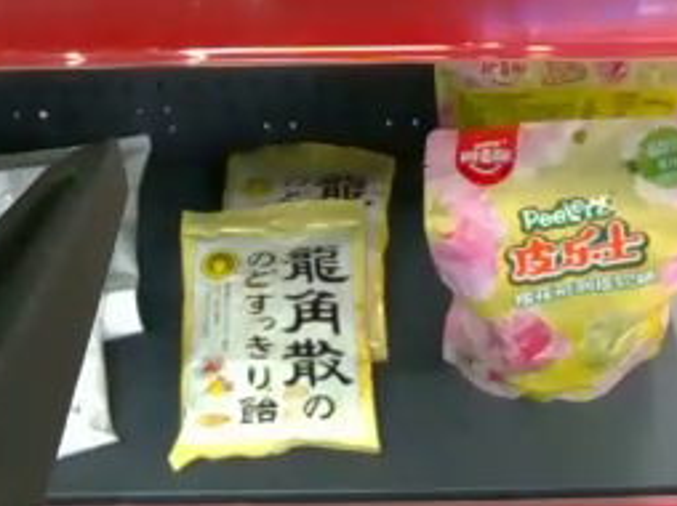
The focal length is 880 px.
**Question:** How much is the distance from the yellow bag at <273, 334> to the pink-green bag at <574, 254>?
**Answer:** 208 millimetres

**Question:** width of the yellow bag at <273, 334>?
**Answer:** 122 millimetres

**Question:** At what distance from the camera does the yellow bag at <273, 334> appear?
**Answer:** 580 millimetres

